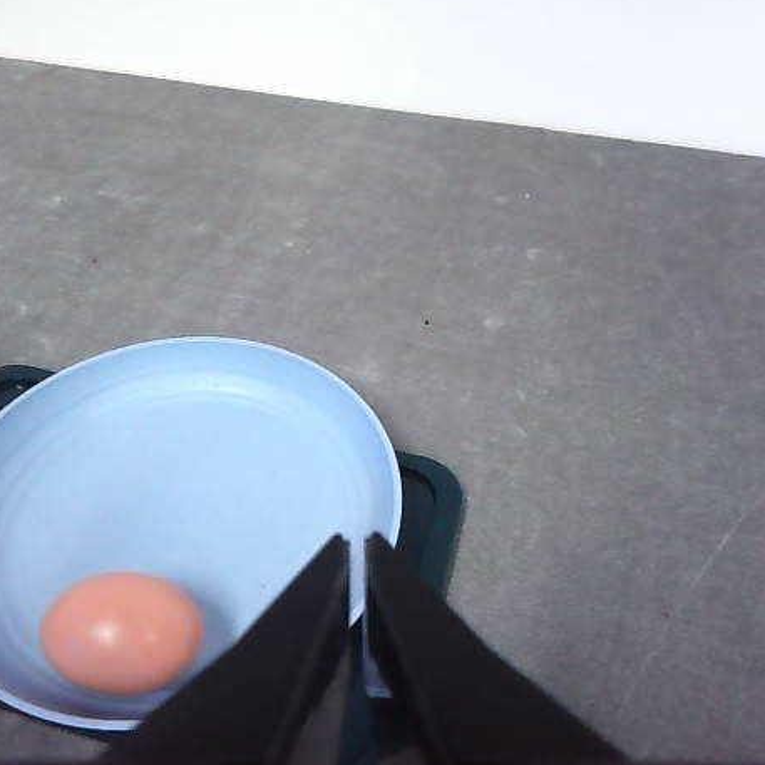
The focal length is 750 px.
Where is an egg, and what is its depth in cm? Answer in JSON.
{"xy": [123, 631], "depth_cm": 27.5}
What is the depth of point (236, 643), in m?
0.09
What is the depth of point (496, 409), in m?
0.42
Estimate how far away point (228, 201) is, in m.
0.57
